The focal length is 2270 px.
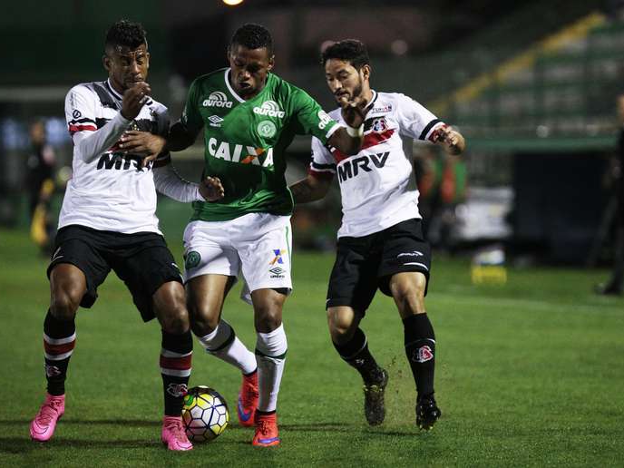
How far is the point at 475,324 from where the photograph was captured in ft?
75.4

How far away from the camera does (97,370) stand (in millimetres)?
17757

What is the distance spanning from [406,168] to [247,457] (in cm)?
258

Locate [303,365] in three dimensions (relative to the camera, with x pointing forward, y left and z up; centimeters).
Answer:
(1808, 7, -105)

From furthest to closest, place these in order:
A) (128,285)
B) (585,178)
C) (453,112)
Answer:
(453,112) > (585,178) > (128,285)

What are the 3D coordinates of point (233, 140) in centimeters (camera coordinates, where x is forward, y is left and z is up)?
(1285, 44, 53)

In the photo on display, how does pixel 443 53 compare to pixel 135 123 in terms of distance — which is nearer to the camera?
pixel 135 123

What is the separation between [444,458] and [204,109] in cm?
260

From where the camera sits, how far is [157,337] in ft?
69.8

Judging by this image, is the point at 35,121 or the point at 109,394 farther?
the point at 35,121

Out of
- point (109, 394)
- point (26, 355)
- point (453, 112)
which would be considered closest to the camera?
point (109, 394)

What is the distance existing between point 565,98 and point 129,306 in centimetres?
2012

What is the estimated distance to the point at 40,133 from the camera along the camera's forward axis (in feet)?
124

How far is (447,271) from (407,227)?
20812mm

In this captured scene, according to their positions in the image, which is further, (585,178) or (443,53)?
(443,53)

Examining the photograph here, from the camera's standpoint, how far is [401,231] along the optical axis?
1347 centimetres

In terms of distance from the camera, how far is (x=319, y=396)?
15438mm

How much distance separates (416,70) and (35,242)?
9.16 m

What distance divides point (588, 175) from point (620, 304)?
35.1ft

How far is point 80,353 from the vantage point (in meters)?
19.5

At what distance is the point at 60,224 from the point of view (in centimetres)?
1276

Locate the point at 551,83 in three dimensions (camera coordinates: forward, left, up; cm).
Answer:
(4640, -490, 306)

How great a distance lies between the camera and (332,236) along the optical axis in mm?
42097
